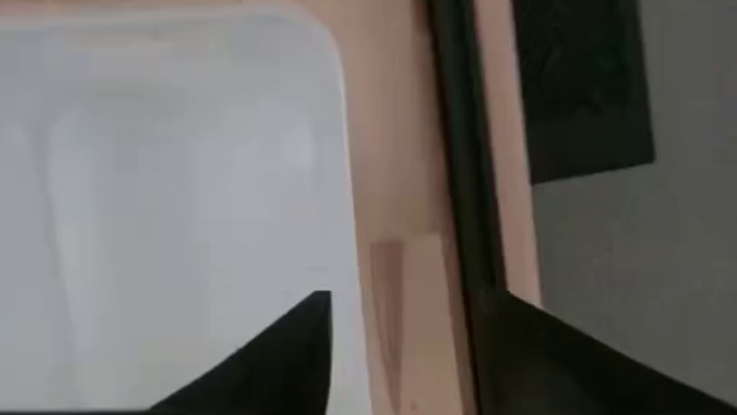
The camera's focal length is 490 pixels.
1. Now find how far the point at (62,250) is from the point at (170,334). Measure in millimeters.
73 mm
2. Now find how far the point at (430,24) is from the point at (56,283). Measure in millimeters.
254 mm
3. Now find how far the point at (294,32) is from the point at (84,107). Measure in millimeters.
119 mm
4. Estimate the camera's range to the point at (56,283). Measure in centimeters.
25.4 cm
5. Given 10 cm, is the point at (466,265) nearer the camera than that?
No
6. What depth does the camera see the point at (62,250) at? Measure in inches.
10.0 in
